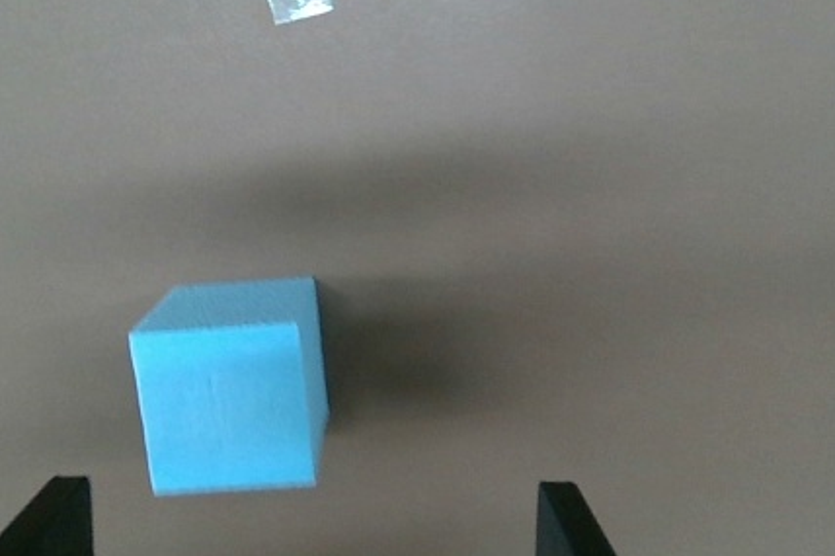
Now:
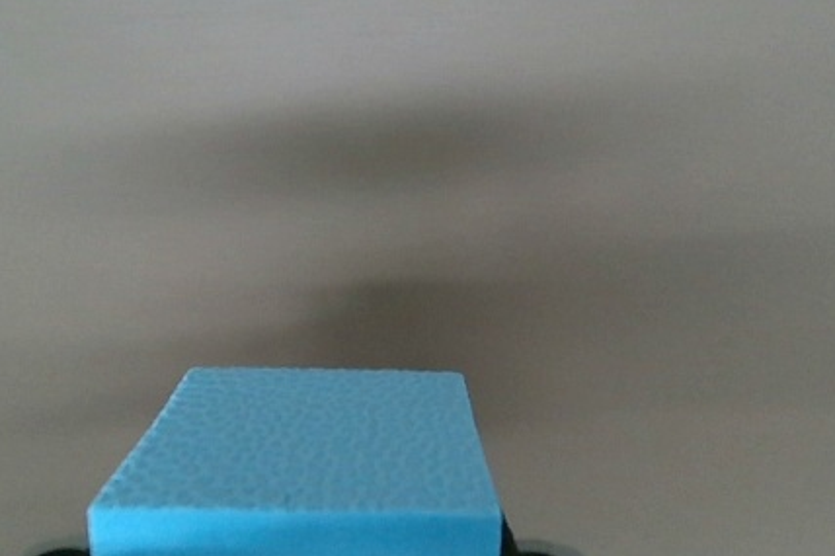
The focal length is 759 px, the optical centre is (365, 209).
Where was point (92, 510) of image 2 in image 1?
moved
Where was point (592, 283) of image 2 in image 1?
[738, 272]
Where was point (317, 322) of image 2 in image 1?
[501, 307]
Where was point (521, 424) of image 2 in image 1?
[674, 396]
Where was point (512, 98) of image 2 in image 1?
[675, 115]
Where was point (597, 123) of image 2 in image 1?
[746, 136]
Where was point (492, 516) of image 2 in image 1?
moved
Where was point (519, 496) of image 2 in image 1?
[670, 462]
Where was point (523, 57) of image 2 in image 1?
[686, 81]
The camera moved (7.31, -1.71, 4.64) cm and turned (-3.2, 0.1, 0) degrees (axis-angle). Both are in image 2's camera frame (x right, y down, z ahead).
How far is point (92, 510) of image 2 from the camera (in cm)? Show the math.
Match in image 1: it moved, so can't triangulate
Estimated depth ≈ 10.8 cm
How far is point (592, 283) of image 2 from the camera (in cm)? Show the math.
Match in image 1: (738, 272)
Lens distortion: small
Without the rotation = (738, 272) rotated by (3.2, -0.1, 0) degrees = (735, 229)
Parallax in x = 735 − 592 = 143 px
Pixels from centre = 735 − 365 = 370 px
Depth = (focal length × move right − pixels from centre × move ahead) / parallax = (759 × 7.31 − 370 × 4.64) / 143 = (5548.29 − 1716.8) / 143 = 3831.49 / 143 = 26.8 cm
